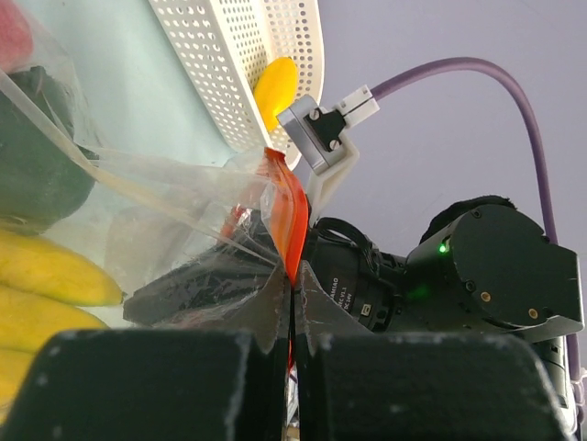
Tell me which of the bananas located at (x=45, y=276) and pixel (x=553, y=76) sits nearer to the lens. bananas located at (x=45, y=276)
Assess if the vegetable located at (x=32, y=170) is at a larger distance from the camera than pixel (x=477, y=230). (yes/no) yes
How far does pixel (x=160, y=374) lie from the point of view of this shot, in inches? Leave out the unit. 1.3
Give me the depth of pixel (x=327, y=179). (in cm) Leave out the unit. 19.8
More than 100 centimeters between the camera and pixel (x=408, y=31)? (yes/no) no
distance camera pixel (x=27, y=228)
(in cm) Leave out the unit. 23.0
